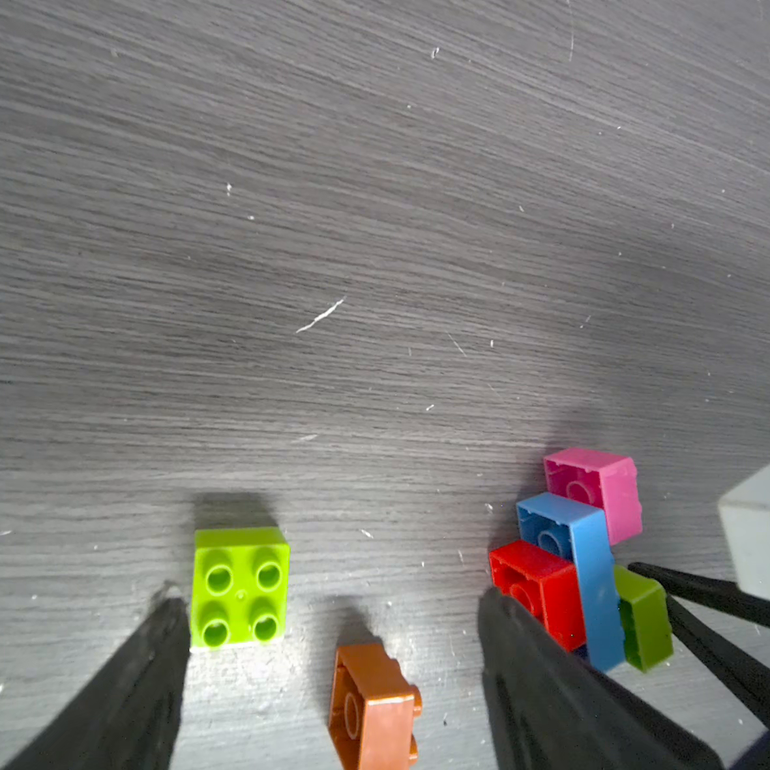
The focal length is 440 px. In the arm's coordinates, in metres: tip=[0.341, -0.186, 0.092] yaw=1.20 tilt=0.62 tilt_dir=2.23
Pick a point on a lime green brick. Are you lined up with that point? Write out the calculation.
Lime green brick: at (241, 588)
Where the gripper would land if lowered vertically: (272, 552)
Offset right in the picture: about -0.010 m
Offset up in the picture: about -0.010 m
Picture right, in the arm's axes = (cos(yaw), sin(yaw)) = (cos(1.20), sin(1.20)) = (0.362, 0.932)
Picture up, in the arm's axes = (-sin(yaw), cos(yaw)) = (-0.932, 0.362)
Move = offset right * picture right + offset up * picture up = -0.010 * (0.362, 0.932) + (-0.010) * (-0.932, 0.362) = (0.006, -0.013) m
Goal = tip + move = (0.341, -0.186) + (0.006, -0.013) = (0.347, -0.199) m
Length of the move = sqrt(0.006^2 + (-0.013)^2) = 0.014 m
Lined up (within 0.02 m)? 0.014 < 0.02, so yes
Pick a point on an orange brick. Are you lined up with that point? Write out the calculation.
Orange brick: at (372, 719)
Where the gripper would land if lowered vertically: (272, 552)
Offset right in the picture: about 0.031 m
Offset up in the picture: about -0.052 m
Picture right, in the arm's axes = (cos(yaw), sin(yaw)) = (cos(1.20), sin(1.20)) = (0.362, 0.932)
Picture up, in the arm's axes = (-sin(yaw), cos(yaw)) = (-0.932, 0.362)
Move = offset right * picture right + offset up * picture up = 0.031 * (0.362, 0.932) + (-0.052) * (-0.932, 0.362) = (0.060, 0.010) m
Goal = tip + move = (0.341, -0.186) + (0.060, 0.010) = (0.401, -0.176) m
Length of the move = sqrt(0.060^2 + 0.010^2) = 0.061 m
Lined up (within 0.02 m)? 0.061 >= 0.02, so no
